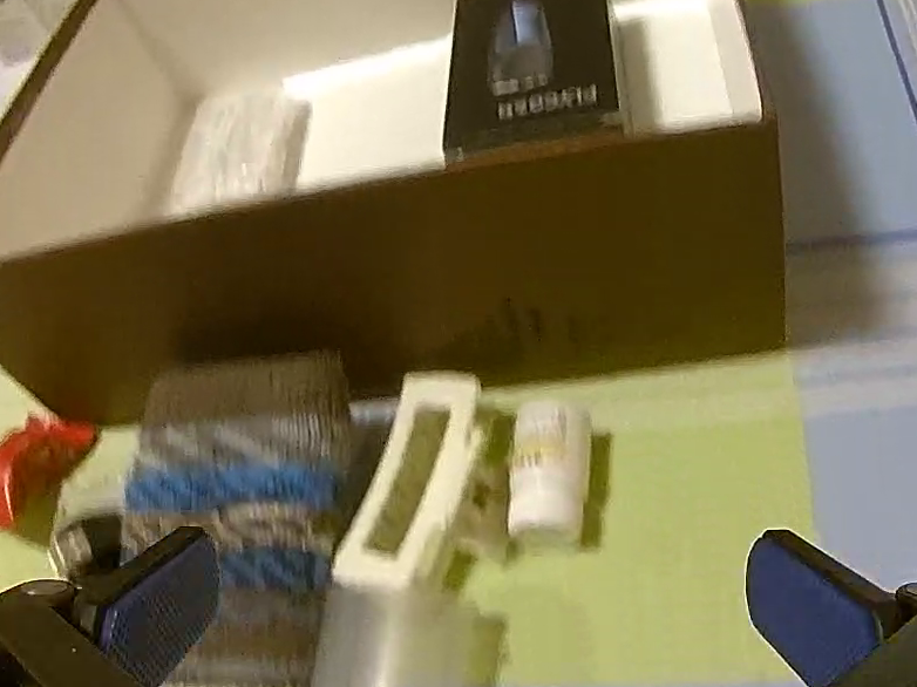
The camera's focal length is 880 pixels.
- How far does the small white bottle @ (547, 436) lie from the point of view of this shot?
1) 297 mm
2) 88 mm
3) 161 mm
4) 48 mm
- 1
- Length of the small white bottle @ (547, 436)?
1) 29 mm
2) 17 mm
3) 83 mm
4) 49 mm
- 4
- Would you mind estimating how wide the small white bottle @ (547, 436) is?
- 27 mm.
